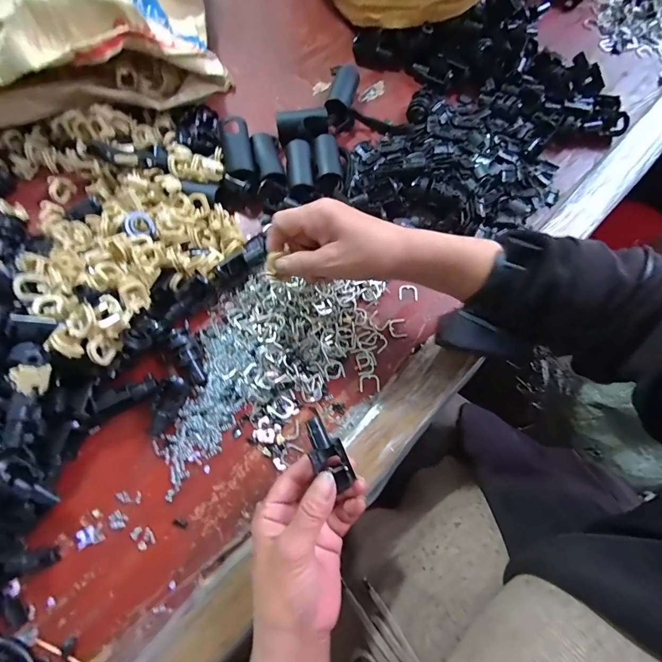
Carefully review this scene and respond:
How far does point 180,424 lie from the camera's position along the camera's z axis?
320 millimetres

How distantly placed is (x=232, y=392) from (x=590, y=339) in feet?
0.954

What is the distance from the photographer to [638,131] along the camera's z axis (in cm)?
57.8

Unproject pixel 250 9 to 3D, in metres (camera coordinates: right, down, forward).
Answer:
(-0.120, -0.478, 0.529)

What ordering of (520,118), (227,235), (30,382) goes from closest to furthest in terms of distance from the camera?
(30,382) → (227,235) → (520,118)

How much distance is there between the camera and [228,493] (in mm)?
305

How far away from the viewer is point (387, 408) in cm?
31.7

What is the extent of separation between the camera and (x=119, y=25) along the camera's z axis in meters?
0.356

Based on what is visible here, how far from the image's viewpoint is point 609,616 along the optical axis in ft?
0.500

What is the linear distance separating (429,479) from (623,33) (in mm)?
664

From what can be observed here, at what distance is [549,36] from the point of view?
0.527m

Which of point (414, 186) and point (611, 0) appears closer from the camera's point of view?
point (414, 186)

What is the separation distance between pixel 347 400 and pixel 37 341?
0.262m

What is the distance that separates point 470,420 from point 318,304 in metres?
0.223

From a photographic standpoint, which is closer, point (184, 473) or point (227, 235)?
point (184, 473)

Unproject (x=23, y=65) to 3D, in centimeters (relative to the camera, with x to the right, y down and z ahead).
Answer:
(-28.7, -24.7, 33.1)

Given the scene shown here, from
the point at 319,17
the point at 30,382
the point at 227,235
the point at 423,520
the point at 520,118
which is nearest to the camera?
the point at 30,382

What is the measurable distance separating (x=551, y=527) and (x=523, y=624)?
126 mm

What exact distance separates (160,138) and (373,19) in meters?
0.310

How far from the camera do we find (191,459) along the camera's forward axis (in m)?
0.310

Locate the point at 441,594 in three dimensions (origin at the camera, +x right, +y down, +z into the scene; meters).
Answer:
(0.078, 0.188, 0.254)

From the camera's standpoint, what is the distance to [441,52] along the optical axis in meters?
0.462
